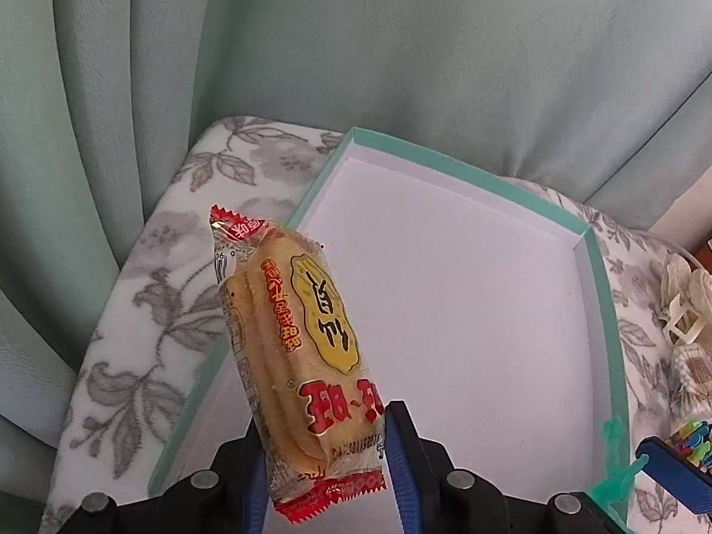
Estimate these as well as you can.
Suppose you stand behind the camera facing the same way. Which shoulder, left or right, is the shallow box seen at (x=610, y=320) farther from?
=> left
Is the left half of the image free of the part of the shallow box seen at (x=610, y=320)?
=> yes
